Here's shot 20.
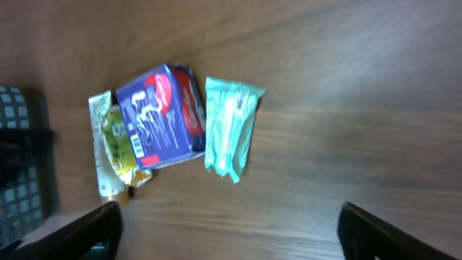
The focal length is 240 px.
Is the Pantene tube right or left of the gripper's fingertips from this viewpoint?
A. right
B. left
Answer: B
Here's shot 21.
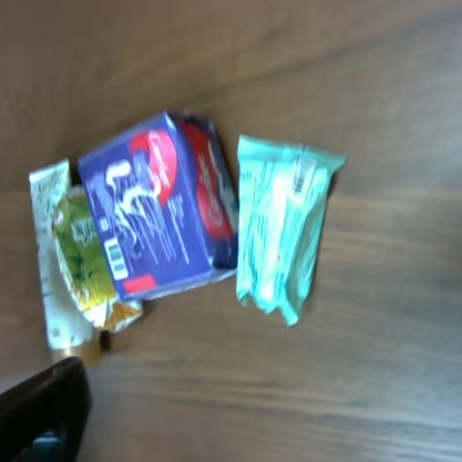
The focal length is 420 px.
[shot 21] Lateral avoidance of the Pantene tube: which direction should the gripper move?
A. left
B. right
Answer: B
